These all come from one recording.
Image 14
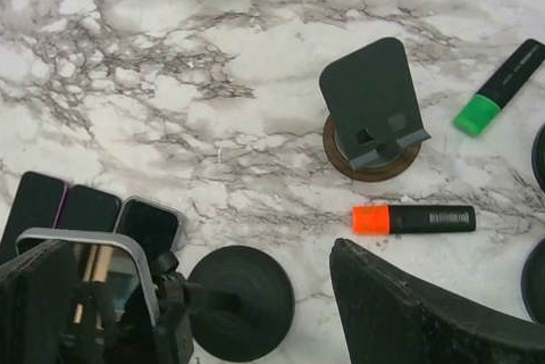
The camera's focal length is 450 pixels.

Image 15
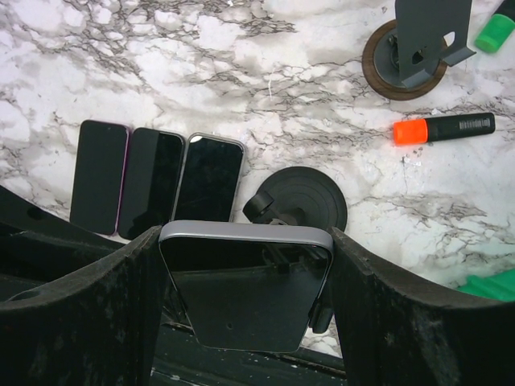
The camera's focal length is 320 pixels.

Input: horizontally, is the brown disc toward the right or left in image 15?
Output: Right.
